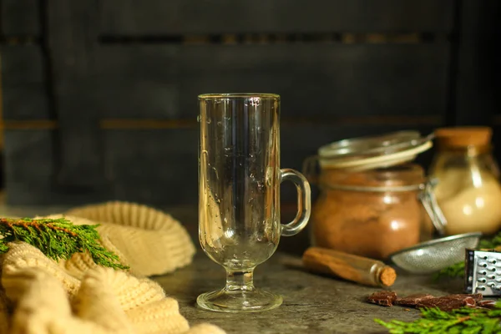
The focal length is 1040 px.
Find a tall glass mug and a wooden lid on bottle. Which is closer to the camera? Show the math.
Tall glass mug: pixel (242, 194), depth ≈ 75.2 cm
Wooden lid on bottle: pixel (463, 136), depth ≈ 96.0 cm
Compare the depths: 75.2 < 96.0
Closer to the camera: tall glass mug
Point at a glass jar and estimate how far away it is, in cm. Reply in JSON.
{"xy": [370, 210], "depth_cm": 87.0}
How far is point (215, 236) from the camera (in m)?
0.757
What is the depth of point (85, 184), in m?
1.335
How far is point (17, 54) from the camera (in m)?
1.307
